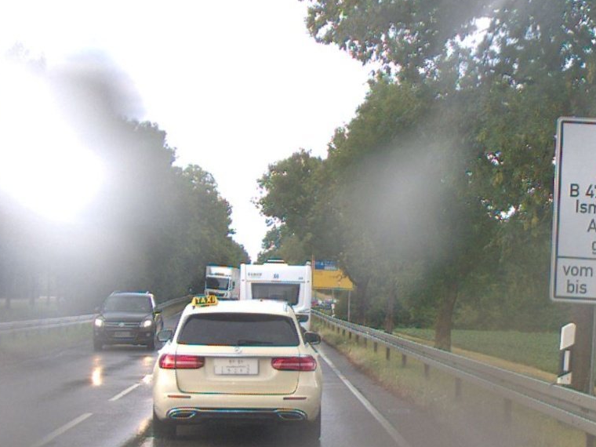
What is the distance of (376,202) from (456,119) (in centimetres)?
1423

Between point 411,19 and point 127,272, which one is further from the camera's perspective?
point 127,272

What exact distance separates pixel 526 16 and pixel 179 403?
36.9 feet

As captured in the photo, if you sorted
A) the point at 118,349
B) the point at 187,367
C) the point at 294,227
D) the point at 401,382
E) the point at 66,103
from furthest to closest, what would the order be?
1. the point at 294,227
2. the point at 66,103
3. the point at 118,349
4. the point at 401,382
5. the point at 187,367

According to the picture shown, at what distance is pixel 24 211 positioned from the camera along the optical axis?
6515 cm

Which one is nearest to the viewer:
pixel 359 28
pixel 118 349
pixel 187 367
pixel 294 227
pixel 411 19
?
pixel 187 367

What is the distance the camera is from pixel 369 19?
88.1ft

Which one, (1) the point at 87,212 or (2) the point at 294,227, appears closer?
(1) the point at 87,212

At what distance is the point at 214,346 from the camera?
1285cm

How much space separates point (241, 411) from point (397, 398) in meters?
7.24

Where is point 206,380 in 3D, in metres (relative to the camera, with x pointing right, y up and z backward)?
(-0.93, -1.52, -12.81)

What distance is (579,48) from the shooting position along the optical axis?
76.8 ft

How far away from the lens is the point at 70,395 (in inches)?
768

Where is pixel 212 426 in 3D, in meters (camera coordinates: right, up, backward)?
(-0.87, -1.96, -12.77)

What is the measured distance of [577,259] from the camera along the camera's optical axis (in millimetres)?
17859

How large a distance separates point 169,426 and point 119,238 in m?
60.0

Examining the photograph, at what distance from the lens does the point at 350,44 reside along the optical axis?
26244 millimetres

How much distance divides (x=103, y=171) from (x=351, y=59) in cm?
4366

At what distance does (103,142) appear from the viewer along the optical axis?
71.2 m

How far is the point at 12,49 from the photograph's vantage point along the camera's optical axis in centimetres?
6400

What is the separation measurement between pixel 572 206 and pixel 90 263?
56.7 meters

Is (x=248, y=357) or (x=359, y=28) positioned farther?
(x=359, y=28)

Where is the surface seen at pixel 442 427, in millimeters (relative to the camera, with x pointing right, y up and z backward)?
(1757, -2352, -15237)
